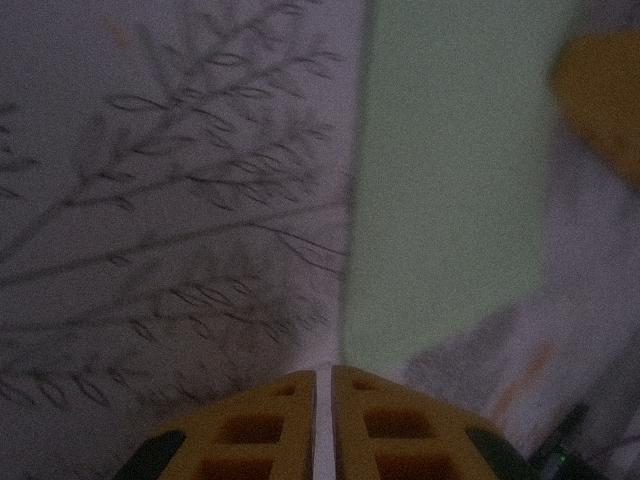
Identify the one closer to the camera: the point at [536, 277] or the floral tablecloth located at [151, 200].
The floral tablecloth located at [151, 200]

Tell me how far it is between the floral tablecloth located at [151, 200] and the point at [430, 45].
~69 millimeters

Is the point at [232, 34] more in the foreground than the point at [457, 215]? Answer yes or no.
Yes

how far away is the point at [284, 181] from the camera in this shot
~77 millimeters

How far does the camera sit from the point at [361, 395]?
~74 millimeters

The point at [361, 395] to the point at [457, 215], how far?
~70 millimeters

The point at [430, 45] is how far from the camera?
~88 millimeters

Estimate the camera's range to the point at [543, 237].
~178 millimeters

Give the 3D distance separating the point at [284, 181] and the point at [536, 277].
~166 millimeters

